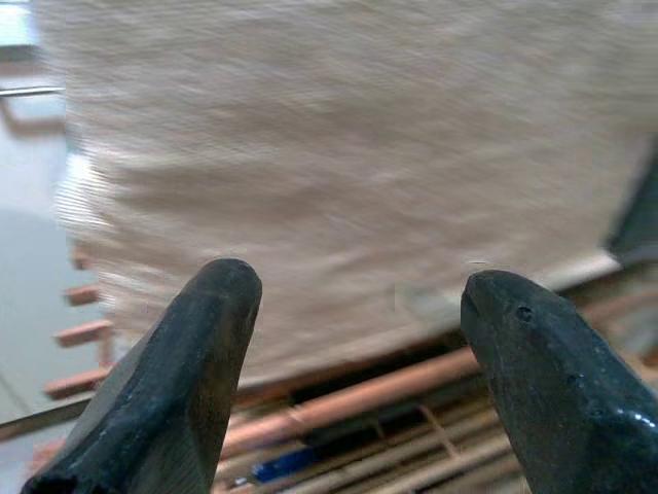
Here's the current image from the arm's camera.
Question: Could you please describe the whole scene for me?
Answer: Two dark gripper fingers reach in from the bottom of the view towards a large, blurry sheet of beige woven material. Beneath the sheet is a reddish-brown slatted structure with a small blue item among its bars. A pale, smooth surface can be seen on the left.

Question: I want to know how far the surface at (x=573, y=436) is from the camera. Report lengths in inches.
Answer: 2.4

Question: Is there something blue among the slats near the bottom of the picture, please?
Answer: Yes, there is a small blue item among the slats.

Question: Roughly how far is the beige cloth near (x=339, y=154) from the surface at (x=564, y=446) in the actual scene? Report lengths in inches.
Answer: 5.6

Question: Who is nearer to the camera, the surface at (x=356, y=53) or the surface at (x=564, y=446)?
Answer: surface at (x=564, y=446)

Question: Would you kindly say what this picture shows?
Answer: The picture shows a gripper's two dark fingers in front of a beige woven sheet lying over a reddish-brown slatted structure.

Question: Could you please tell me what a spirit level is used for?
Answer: A spirit level is used to check whether a surface is perfectly horizontal or vertical.

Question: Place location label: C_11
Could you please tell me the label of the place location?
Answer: The place location label is C_11.

